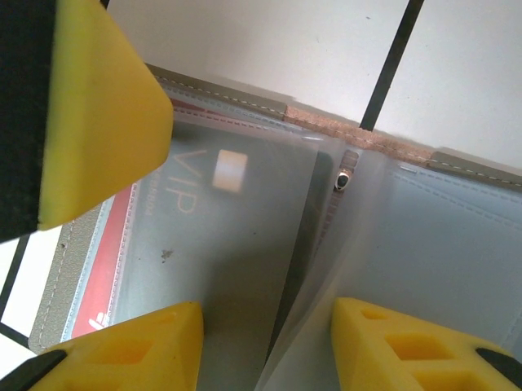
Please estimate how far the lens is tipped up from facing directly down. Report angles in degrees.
11

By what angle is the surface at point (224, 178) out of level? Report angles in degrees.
20

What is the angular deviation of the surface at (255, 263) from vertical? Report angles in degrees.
86

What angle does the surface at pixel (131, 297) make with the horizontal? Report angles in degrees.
16

